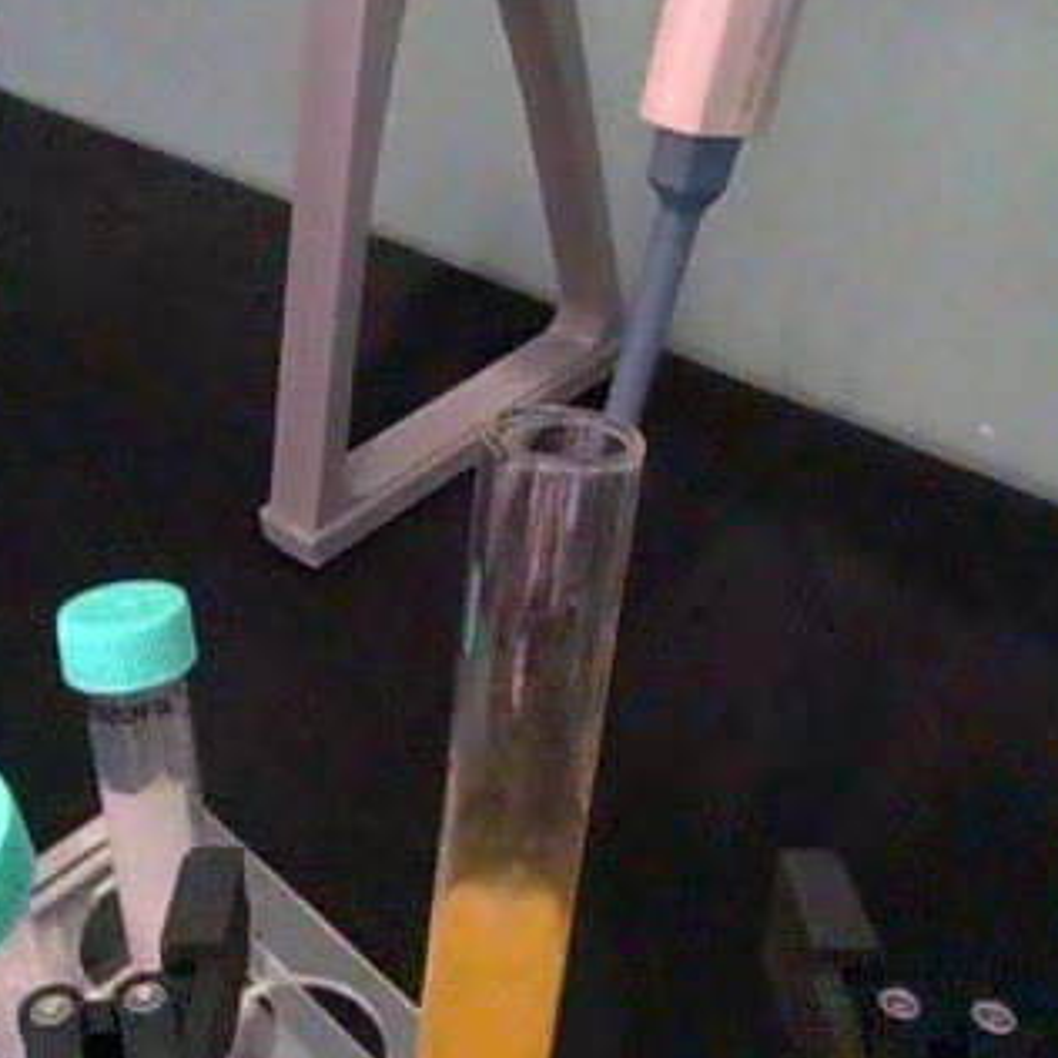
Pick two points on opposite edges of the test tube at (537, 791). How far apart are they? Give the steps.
Physical size ~ 1.8 cm
Edges: (447, 778), (590, 800)
Size in the image = sqrt((590 - 447)**2 + (800 - 778)**2) = 145 px
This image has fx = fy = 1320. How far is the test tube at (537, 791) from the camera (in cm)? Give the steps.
Distance = focal length * physical size / size in the image = 1320 * 1.8 / 145 = 16.4 cm
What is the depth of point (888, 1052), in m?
0.132
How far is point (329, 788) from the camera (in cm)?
33.9
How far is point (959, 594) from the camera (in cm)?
38.8
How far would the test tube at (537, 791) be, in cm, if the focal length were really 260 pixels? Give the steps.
Distance = focal length * physical size / size in the image = 260 * 1.8 / 145 = 3.2 cm
